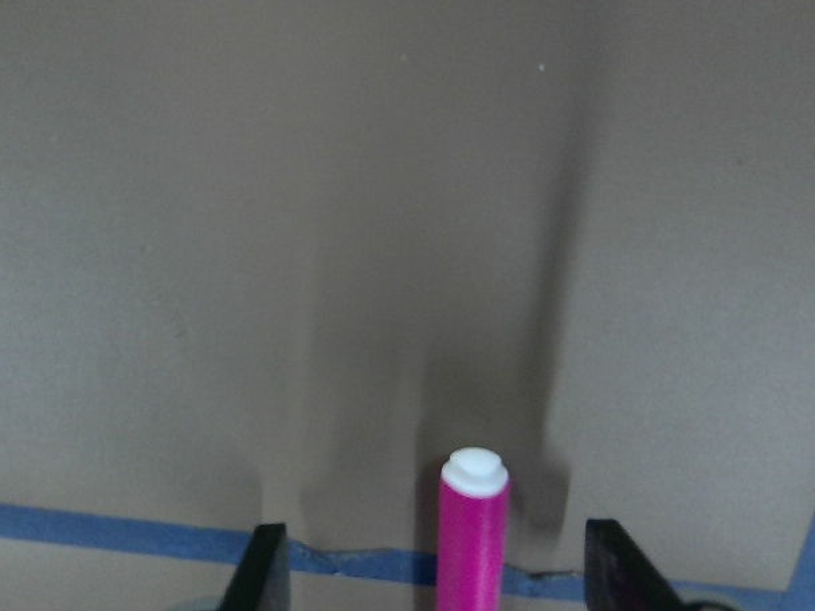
Q1. how far to the pink pen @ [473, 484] from the fingertips
Round it.
A1. 3 centimetres

